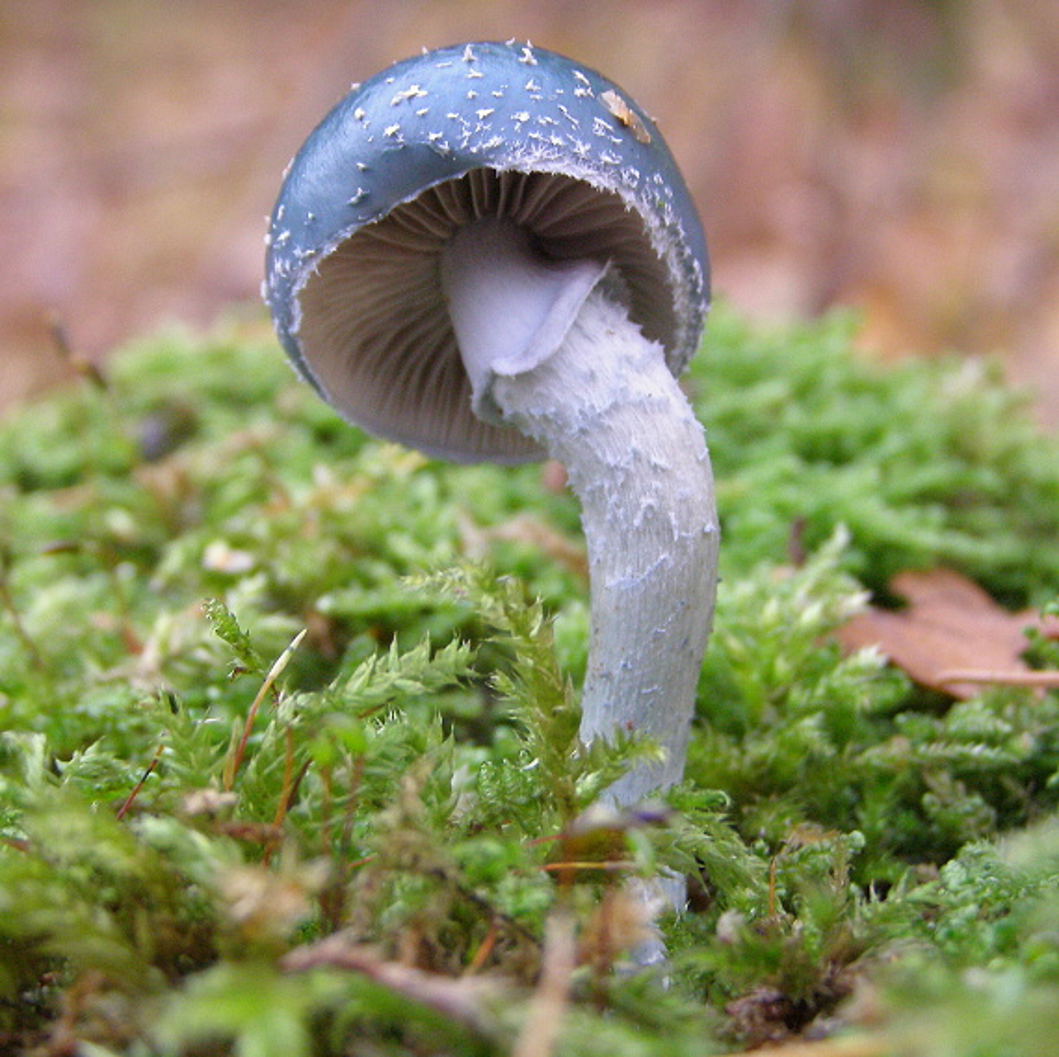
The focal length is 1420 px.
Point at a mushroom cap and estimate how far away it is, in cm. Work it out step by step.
Pixel: (452, 182)
Edge pixels: (277, 324), (660, 134)
Apparent span = sqrt((660 - 277)^2 + (324 - 134)^2) = 428 px
Real span: about 2.9 cm
Distance = focal length * real span / apparent span = 1420 * 2.9 / 428 = 9.6 cm
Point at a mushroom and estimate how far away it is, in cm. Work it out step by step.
Pixel: (526, 331)
Edge pixels: (398, 64), (682, 771)
Apparent span = sqrt((682 - 398)^2 + (771 - 64)^2) = 762 px
Real span: about 5.2 cm
Distance = focal length * real span / apparent span = 1420 * 5.2 / 762 = 9.7 cm
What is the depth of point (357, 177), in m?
0.091
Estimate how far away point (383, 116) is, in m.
0.091
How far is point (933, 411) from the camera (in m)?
0.165
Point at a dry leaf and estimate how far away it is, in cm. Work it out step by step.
Pixel: (950, 634)
Edge pixels: (853, 617), (1058, 673)
Apparent span = sqrt((1058 - 853)^2 + (673 - 617)^2) = 213 px
Real span: about 1.8 cm
Distance = focal length * real span / apparent span = 1420 * 1.8 / 213 = 12.0 cm
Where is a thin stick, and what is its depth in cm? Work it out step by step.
Pixel: (257, 706)
Edge pixels: (225, 792), (303, 628)
Apparent span = sqrt((303 - 225)^2 + (792 - 628)^2) = 182 px
Real span: about 1.1 cm
Distance = focal length * real span / apparent span = 1420 * 1.1 / 182 = 8.6 cm
